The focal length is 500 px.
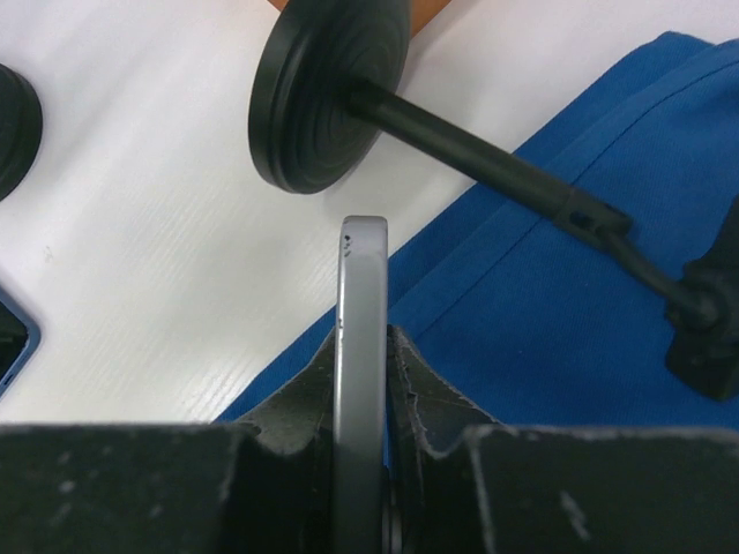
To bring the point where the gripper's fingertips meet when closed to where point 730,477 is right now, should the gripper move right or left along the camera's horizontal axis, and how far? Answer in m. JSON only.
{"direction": "right", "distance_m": 0.024}

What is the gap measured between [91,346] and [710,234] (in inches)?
13.46

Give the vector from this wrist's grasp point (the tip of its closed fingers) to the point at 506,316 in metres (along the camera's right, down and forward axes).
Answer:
(0.065, 0.002, 0.089)

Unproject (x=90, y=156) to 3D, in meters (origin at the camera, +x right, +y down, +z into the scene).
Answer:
(-0.188, -0.082, 0.338)

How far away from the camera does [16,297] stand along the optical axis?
1.082 ft

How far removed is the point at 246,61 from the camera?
12.82 inches

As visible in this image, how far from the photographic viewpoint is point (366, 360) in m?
0.080

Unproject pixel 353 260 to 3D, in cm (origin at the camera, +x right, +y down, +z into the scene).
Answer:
(-0.3, -0.3, 8.7)

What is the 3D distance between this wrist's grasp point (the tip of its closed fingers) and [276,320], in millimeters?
150

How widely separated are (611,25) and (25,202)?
0.389 metres

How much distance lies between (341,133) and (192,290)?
137 mm

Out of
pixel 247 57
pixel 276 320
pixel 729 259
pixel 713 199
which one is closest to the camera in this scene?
pixel 729 259

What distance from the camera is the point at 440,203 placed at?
282mm

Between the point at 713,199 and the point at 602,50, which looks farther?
the point at 602,50

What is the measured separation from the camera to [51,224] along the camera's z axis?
33.4cm

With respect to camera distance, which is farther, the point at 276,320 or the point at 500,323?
the point at 276,320

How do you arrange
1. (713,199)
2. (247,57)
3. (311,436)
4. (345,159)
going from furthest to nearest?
(247,57)
(345,159)
(713,199)
(311,436)

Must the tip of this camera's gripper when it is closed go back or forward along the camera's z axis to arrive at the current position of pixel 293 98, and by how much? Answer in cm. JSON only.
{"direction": "forward", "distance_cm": 5.4}

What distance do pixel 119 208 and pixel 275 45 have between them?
0.615ft

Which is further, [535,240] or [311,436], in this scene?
[535,240]

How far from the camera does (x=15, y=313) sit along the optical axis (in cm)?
32.0

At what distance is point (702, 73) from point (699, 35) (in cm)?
6.9

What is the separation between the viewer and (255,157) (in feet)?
0.732

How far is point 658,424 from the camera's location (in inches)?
8.30

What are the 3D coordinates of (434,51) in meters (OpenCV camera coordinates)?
(0.039, -0.136, 0.300)

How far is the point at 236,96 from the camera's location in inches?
12.70

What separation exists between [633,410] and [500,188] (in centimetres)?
11.3
